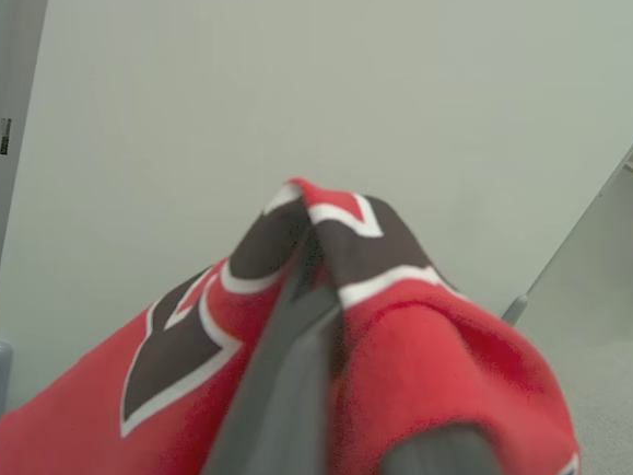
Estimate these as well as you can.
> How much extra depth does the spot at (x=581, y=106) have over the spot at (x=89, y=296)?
~21.6cm
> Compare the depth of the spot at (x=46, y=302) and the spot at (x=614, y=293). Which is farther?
the spot at (x=614, y=293)
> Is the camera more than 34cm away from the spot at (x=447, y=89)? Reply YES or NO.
YES
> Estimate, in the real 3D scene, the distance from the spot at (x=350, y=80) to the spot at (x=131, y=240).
~31.0cm
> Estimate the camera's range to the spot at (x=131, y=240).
~62.0cm
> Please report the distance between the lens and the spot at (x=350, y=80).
~61.1cm
